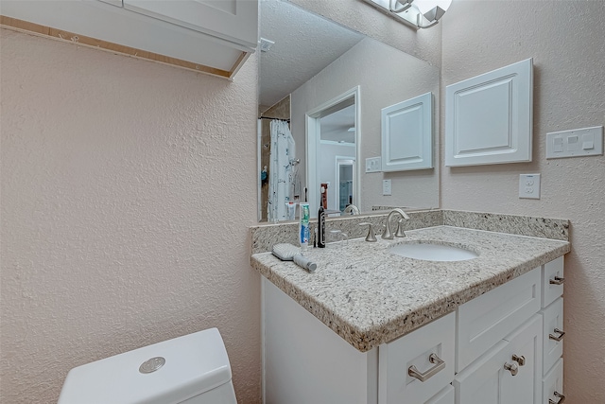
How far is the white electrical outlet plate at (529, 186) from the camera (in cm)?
116.5
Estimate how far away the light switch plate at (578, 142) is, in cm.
102.9
